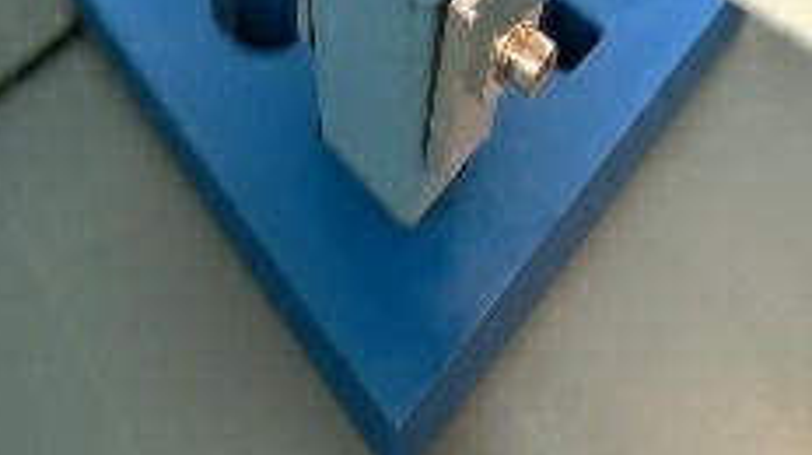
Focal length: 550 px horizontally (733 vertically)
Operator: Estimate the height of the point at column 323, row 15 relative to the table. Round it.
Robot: About 0.09 meters
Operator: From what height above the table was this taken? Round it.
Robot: About 0.19 meters
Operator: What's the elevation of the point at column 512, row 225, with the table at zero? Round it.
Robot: About 0.05 meters
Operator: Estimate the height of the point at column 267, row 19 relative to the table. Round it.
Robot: About 0.03 meters
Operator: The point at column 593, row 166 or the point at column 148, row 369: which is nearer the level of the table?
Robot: The point at column 148, row 369
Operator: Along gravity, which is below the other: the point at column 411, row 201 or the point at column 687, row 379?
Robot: The point at column 687, row 379
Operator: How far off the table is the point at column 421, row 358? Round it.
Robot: About 0.05 meters
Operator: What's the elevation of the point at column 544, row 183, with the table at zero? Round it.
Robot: About 0.05 meters
